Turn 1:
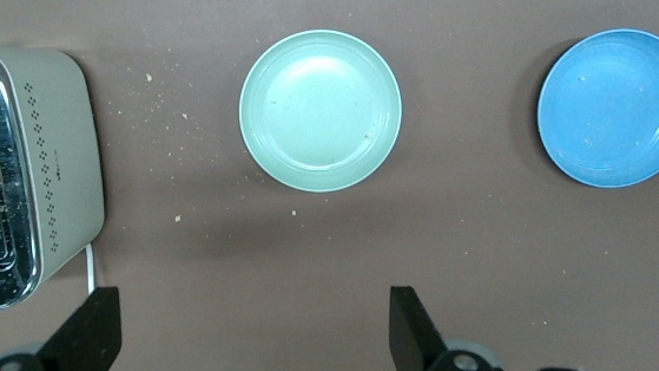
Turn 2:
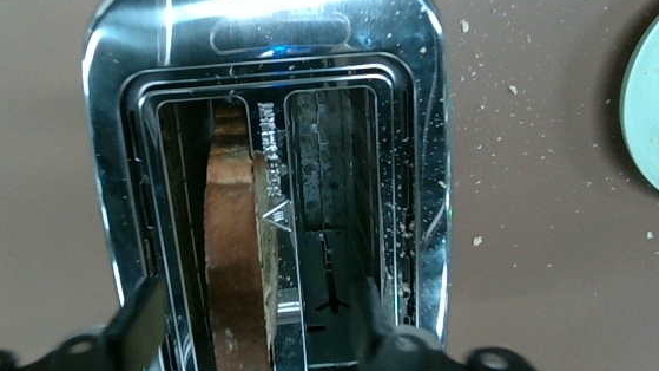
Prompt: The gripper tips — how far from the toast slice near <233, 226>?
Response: About 29 mm from the toast slice near <233, 226>.

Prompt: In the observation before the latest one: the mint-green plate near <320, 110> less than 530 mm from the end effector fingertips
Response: yes

